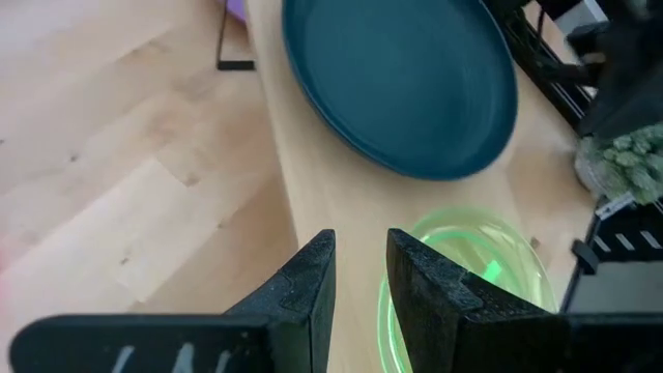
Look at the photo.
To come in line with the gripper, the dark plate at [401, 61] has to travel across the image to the left.
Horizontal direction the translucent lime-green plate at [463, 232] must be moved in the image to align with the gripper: left.
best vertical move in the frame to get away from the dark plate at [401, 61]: down
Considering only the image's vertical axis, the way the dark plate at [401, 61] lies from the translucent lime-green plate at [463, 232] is up.
